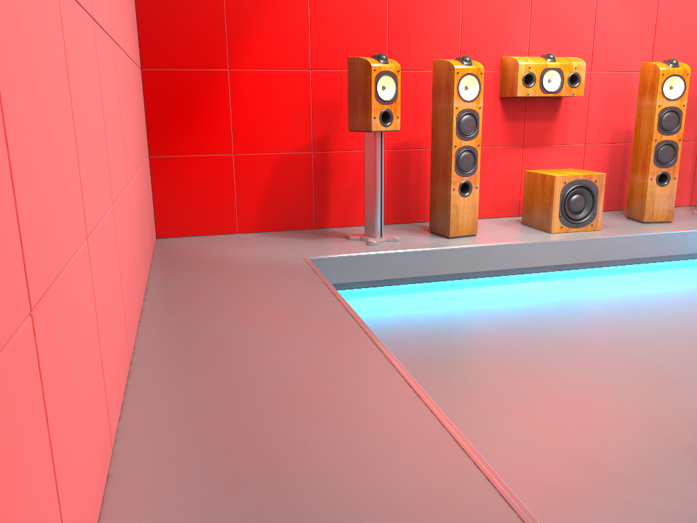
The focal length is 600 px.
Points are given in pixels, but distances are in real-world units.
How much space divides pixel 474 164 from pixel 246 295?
1.72 m

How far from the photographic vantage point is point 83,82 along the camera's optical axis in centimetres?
136

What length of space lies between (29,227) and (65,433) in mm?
331

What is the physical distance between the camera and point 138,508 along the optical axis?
1188mm

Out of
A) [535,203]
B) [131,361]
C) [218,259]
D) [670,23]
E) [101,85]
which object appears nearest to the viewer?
[101,85]

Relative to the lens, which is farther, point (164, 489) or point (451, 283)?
point (451, 283)

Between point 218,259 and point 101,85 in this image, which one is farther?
point 218,259

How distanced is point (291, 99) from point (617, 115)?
238 cm

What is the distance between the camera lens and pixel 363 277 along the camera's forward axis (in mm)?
3293

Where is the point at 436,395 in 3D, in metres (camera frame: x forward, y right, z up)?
(2.18, 0.32, -0.49)

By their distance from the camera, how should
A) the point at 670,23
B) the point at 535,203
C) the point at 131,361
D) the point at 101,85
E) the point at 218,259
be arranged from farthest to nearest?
1. the point at 670,23
2. the point at 535,203
3. the point at 218,259
4. the point at 131,361
5. the point at 101,85

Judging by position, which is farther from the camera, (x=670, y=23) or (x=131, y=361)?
(x=670, y=23)

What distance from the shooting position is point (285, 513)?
3.83ft

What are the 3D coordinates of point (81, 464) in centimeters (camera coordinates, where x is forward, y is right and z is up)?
(103, -46, -35)

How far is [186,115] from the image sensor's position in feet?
11.8

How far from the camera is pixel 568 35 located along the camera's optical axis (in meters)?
4.12

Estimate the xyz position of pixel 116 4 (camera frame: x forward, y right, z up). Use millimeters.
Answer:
(2304, -885, 981)

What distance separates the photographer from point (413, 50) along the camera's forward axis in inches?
152

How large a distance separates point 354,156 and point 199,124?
0.99 metres

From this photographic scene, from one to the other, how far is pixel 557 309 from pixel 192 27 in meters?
2.58

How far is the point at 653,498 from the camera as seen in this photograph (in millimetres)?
1599

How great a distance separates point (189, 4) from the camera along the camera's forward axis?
3.47 meters

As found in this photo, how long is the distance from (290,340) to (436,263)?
1530 millimetres
